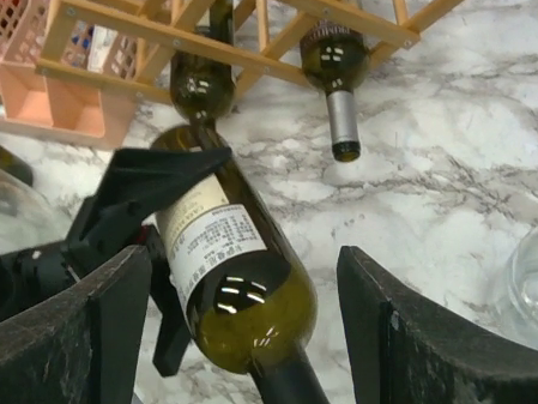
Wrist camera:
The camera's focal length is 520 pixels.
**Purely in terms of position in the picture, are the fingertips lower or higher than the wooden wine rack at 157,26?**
In the picture, the fingertips appear lower than the wooden wine rack at 157,26.

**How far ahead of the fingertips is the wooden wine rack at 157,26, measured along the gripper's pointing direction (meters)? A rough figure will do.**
0.37 meters in the pointing direction.

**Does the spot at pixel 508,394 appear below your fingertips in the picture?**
Yes.

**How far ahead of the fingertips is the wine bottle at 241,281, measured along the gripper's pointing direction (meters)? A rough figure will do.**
0.06 meters in the pointing direction.

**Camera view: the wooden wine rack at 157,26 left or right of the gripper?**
For the wooden wine rack at 157,26, it's left.

